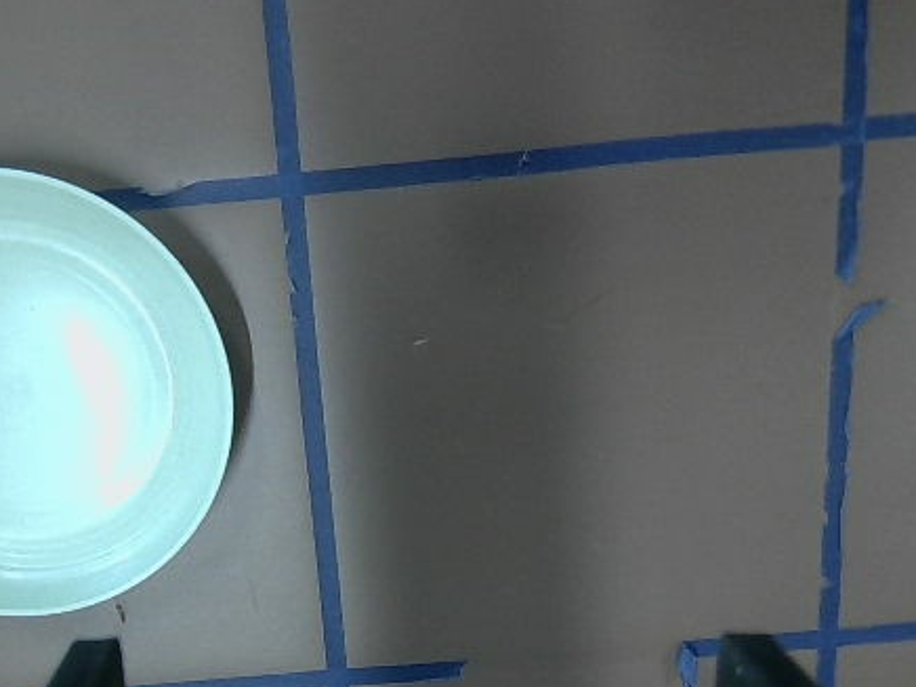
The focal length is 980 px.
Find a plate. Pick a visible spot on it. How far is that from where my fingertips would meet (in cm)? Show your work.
Where the fingertips would meet: pixel (417, 663), depth ≈ 15.9 cm
Plate: pixel (1, 377), depth ≈ 43.5 cm
Forward = object depth − fingertip depth = 43.5 − 15.9 = 27.6 cm
Right of the fingertips ≈ -16.4 cm
Down from the fingertips ≈ -6.0 cm
Straight-line distance = √(forward² + right² + down²) = √(27.6² + (-16.4)² + (-6.0)²) = 32.7 cm
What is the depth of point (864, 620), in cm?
47.2
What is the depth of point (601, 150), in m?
0.413
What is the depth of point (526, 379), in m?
0.440
